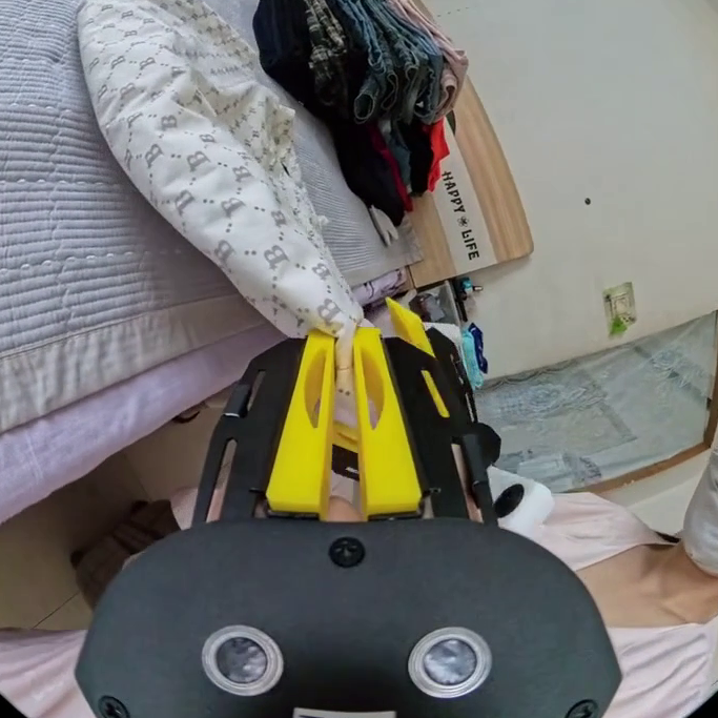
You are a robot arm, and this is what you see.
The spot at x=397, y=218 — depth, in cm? 99.8 centimetres
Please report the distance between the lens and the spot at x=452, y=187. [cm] 98.3 centimetres
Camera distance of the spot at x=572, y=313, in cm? 109.1 centimetres
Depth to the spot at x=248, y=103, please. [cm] 27.9 centimetres
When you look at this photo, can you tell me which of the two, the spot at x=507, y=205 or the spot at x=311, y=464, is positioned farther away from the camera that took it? the spot at x=507, y=205
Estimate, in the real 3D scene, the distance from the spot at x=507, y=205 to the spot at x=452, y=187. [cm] 23.0 centimetres
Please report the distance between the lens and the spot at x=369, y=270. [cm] 75.8 centimetres
